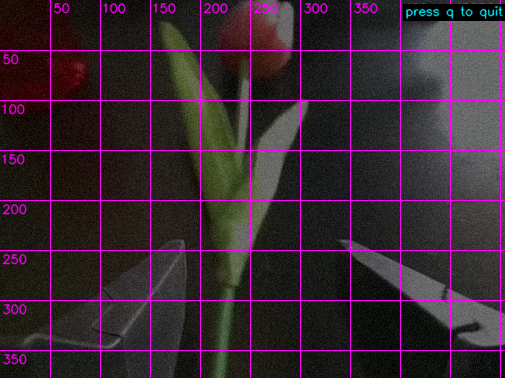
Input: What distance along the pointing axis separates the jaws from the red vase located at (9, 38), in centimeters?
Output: ~7.4cm
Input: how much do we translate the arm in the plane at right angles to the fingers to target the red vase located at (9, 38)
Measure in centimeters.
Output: 10.2cm left and 5.7cm up
